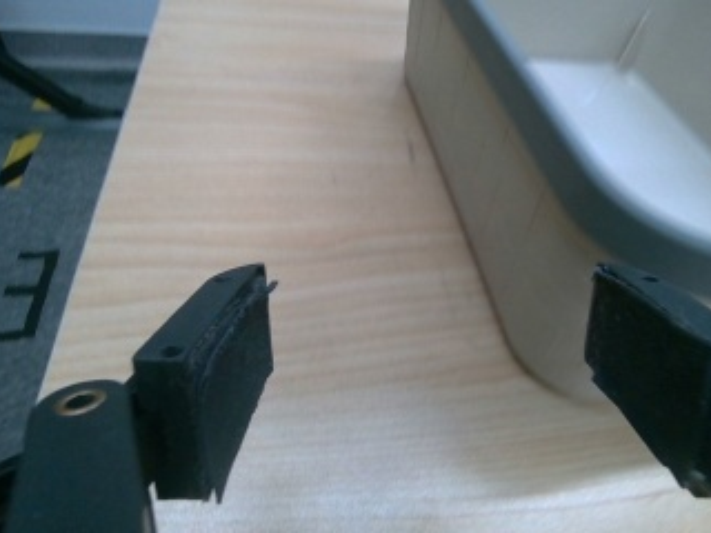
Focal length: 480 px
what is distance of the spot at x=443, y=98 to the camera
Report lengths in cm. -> 23.0 centimetres
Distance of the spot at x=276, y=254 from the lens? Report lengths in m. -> 0.208 metres
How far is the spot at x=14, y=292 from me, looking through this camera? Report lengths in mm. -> 877 millimetres
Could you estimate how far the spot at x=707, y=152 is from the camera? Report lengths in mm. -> 279 millimetres
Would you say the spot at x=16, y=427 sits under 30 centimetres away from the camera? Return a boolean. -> false
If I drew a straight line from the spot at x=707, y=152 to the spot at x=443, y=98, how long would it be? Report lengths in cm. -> 17.8 centimetres
